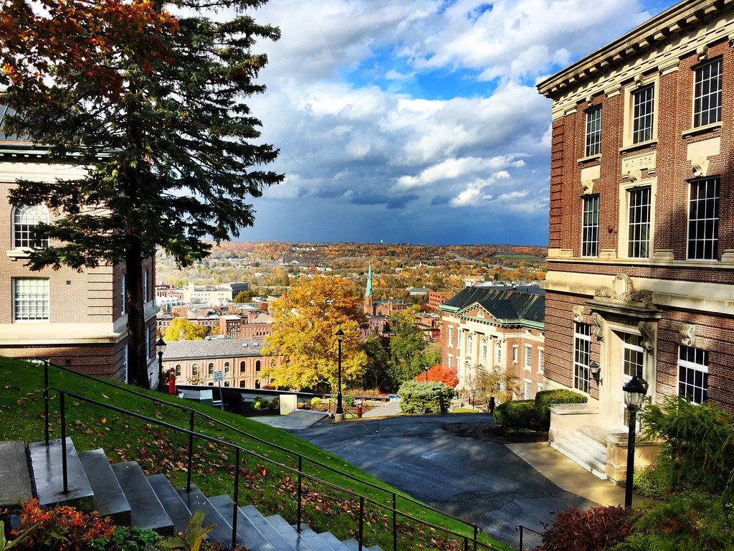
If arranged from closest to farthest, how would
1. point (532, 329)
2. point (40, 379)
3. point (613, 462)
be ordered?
point (40, 379) < point (613, 462) < point (532, 329)

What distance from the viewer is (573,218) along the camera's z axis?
2095cm

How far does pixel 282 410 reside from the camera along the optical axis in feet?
125

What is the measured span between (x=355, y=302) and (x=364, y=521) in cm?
3472

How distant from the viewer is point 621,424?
60.2 ft

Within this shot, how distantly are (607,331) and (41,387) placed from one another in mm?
17307

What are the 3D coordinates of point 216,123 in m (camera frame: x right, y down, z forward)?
(-4.85, -4.90, 16.73)

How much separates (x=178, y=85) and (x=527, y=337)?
139 ft

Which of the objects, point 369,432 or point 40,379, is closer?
point 40,379

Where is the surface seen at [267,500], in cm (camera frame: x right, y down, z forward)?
(-173, 389, 896)

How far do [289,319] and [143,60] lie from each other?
3212cm

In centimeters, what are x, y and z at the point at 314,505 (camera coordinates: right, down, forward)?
(-98, 429, 967)

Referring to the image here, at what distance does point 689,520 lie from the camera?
592 centimetres

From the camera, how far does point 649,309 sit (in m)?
16.1

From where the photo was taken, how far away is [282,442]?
15.2 m

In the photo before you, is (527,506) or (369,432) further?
(369,432)

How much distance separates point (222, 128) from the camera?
1644 centimetres

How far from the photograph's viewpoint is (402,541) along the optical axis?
31.5ft

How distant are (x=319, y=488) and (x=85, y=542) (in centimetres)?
679

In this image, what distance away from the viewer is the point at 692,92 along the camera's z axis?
602 inches

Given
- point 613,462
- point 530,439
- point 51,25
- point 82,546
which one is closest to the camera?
point 82,546

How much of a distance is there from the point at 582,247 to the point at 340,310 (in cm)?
2601
